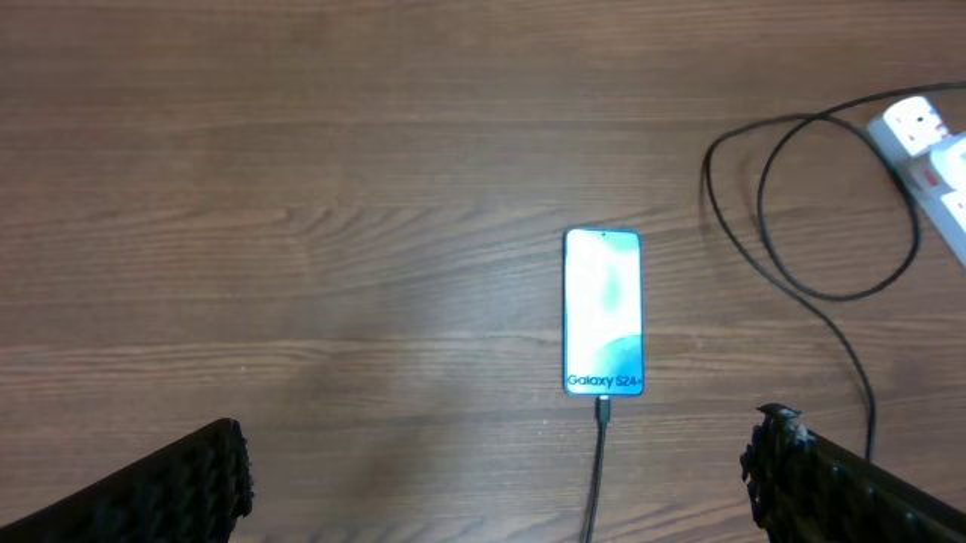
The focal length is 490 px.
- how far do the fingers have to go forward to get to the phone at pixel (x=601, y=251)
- Around 36.2cm forward.
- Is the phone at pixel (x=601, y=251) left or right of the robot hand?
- Right, I think.
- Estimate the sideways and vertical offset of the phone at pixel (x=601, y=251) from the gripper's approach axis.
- Shift 11.2cm right and 11.7cm down.
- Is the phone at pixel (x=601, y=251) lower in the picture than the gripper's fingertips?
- No.
